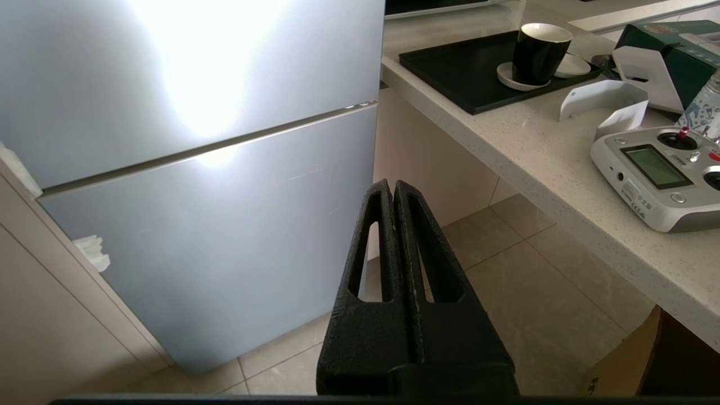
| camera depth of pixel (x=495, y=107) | 64.8 centimeters |
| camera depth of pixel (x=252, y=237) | 82.3 centimeters |
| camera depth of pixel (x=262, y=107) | 63.6 centimeters |
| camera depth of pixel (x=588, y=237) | 47.9 centimeters |
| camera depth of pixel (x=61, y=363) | 89.4 centimeters |
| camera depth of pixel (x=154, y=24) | 47.9 centimeters |
